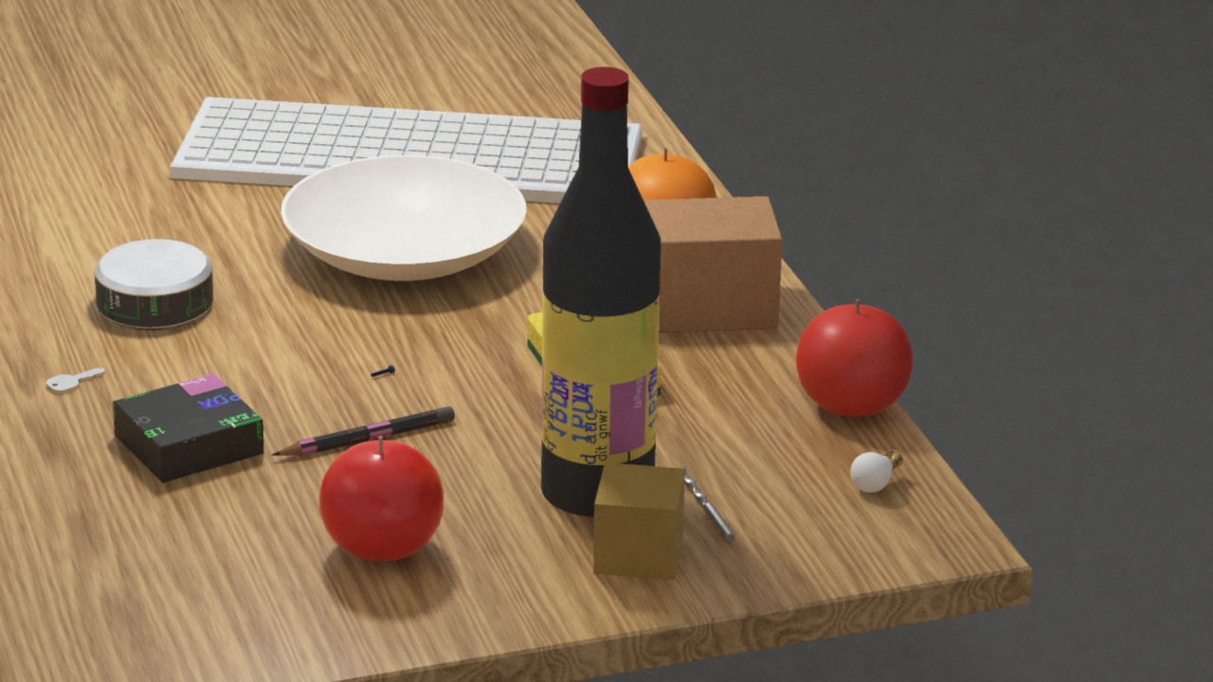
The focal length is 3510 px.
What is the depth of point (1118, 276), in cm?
421.5
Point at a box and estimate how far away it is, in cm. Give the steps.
Location: (717, 263)
Edges: (712, 198), (716, 330)
Size in pixels = √((716 - 712)² + (330 - 198)²) = 132 px
Real size ≈ 9.8 cm
Distance from the camera = focal length · real size / size in pixels = 3510 · 9.8 / 132 = 260.6 cm
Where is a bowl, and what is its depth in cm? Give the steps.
Location: (404, 215)
Edges: (282, 217), (523, 217)
Size in pixels = 523 - 282 = 241 px
Real size ≈ 18.0 cm
Distance from the camera = focal length · real size / size in pixels = 3510 · 18.0 / 241 = 262.2 cm
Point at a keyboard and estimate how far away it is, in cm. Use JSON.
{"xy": [362, 133], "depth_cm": 279.3}
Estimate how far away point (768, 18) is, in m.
4.89
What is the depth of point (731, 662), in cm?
346.8
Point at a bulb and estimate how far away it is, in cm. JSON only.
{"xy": [874, 470], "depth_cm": 233.0}
